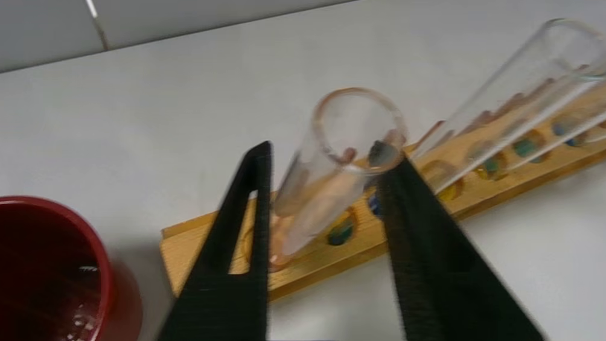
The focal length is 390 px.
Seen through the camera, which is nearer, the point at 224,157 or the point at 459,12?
the point at 224,157

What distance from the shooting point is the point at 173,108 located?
0.930 ft

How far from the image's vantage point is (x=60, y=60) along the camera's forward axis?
0.945 ft

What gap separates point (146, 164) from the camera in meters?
0.262

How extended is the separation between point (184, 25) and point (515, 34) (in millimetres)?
308

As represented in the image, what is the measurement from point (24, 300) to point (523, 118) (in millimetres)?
233

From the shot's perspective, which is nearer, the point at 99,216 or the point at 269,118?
the point at 99,216

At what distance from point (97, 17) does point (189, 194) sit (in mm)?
142

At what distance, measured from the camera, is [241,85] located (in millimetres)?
302

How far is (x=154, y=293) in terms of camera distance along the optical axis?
22.6 centimetres

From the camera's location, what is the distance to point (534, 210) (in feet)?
0.961

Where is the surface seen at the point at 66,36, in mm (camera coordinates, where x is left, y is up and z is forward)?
(170, 96, 271)

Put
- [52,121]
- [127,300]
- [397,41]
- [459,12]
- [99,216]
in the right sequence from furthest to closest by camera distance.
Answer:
1. [459,12]
2. [397,41]
3. [52,121]
4. [99,216]
5. [127,300]

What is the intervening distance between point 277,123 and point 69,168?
14.6 centimetres

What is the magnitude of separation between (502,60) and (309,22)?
0.179 metres

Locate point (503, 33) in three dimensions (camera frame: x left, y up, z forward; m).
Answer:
(-0.192, 0.131, 0.376)

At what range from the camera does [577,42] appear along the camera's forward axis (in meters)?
0.092

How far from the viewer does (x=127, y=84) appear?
0.287m

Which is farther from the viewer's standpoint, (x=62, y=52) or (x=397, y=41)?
(x=397, y=41)

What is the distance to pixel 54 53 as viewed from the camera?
11.04 inches

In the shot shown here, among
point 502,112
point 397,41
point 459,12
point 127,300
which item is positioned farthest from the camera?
point 459,12

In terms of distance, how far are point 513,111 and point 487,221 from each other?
0.198 metres

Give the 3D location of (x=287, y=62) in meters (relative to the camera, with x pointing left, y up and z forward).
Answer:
(0.013, 0.089, 0.319)
